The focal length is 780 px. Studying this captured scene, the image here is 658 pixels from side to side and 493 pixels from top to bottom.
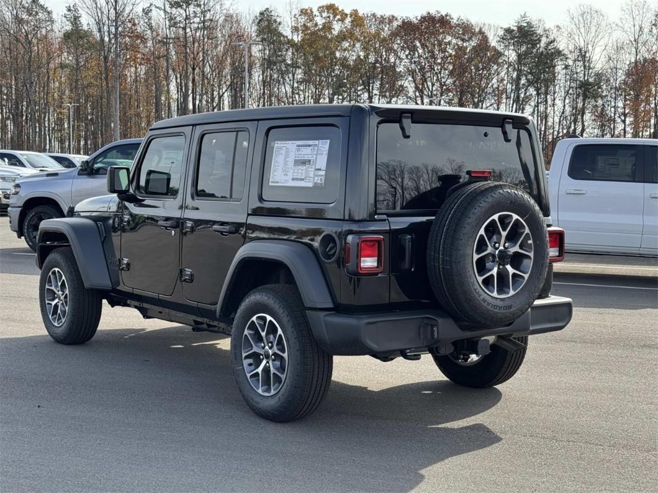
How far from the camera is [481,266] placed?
4.37 m

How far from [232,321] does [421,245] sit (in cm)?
148

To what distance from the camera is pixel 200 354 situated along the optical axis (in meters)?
6.60

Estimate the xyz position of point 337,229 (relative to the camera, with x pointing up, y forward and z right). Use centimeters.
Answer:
(9, 435, 5)

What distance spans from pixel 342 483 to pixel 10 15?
61.7m

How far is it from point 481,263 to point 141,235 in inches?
111

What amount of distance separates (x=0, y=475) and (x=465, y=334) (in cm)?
256

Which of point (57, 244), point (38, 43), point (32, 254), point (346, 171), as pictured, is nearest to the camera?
point (346, 171)

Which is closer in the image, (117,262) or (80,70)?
(117,262)

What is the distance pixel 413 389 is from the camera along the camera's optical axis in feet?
18.4

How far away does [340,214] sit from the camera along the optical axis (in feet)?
14.4

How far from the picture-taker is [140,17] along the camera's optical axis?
57250 millimetres

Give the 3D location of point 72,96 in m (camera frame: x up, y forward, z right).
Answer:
(13.02, 68.00, -22.22)

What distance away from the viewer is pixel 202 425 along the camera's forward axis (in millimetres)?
4707

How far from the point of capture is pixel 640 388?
563cm

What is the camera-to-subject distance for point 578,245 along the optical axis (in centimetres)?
1107

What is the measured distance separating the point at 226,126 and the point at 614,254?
735cm

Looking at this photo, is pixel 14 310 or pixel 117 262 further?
pixel 14 310

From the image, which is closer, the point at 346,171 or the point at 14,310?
the point at 346,171

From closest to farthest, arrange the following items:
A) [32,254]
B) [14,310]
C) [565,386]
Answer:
[565,386]
[14,310]
[32,254]

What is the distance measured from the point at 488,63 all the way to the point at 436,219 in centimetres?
4972

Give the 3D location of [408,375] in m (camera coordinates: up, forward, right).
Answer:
(-0.99, 6.01, 0.61)

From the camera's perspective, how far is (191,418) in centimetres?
484
